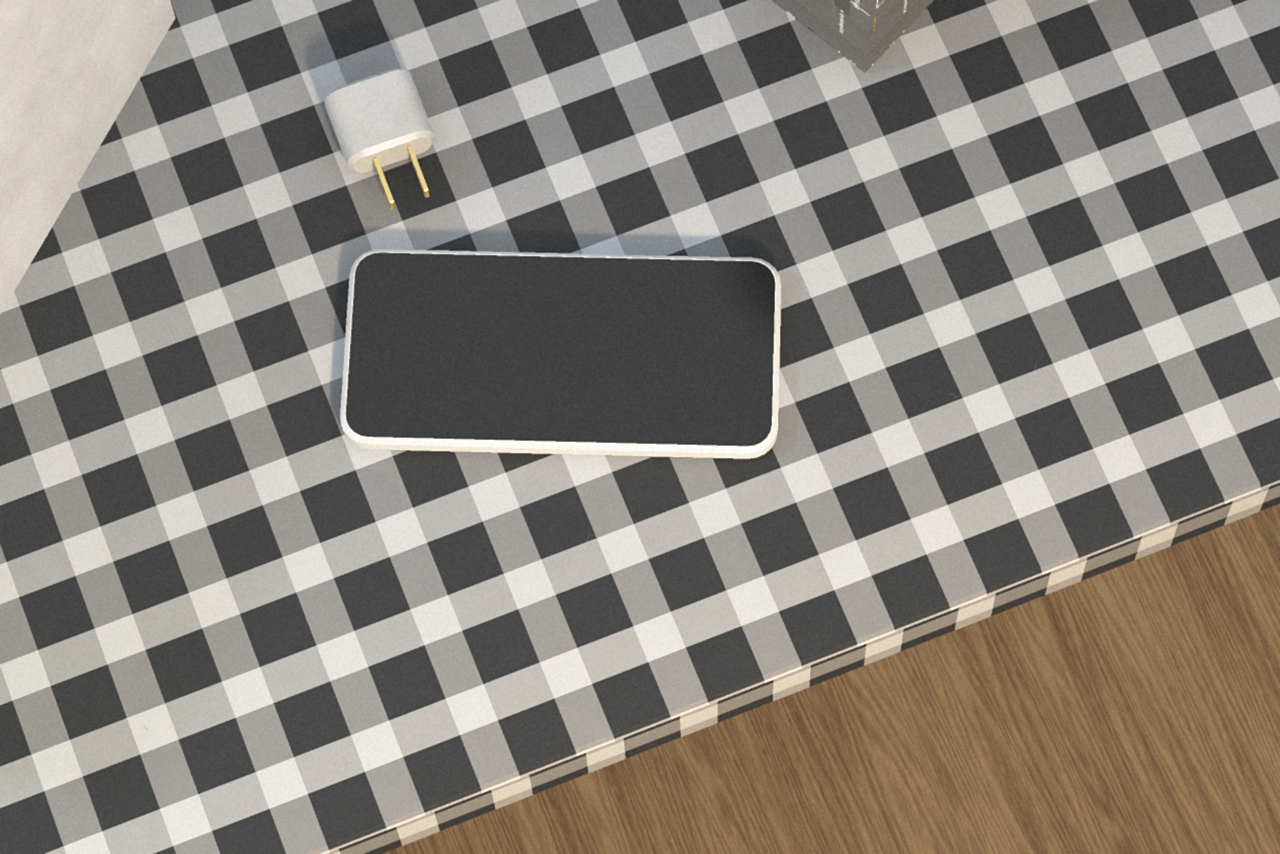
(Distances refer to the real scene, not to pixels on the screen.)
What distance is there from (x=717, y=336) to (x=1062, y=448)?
0.12 meters

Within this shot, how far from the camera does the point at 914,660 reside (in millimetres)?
2077

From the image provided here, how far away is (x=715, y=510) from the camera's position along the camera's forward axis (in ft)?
4.20

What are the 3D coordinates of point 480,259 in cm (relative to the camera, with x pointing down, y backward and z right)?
(-5.8, -130.4, -5.5)

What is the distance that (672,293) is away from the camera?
4.260ft

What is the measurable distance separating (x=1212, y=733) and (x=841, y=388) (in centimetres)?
82.2

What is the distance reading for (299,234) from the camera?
4.325ft

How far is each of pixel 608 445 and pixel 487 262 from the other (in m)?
0.08

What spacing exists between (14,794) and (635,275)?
10.80 inches

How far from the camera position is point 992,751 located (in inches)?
81.00

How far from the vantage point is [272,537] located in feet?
4.20

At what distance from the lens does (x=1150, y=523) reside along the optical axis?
1274 mm

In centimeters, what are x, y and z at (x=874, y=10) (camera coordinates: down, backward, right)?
(-14.3, -129.3, 8.0)

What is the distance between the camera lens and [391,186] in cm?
132.4

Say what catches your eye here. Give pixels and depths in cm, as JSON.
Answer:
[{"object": "phone", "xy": [562, 353], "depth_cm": 129.1}]

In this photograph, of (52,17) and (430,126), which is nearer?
(52,17)
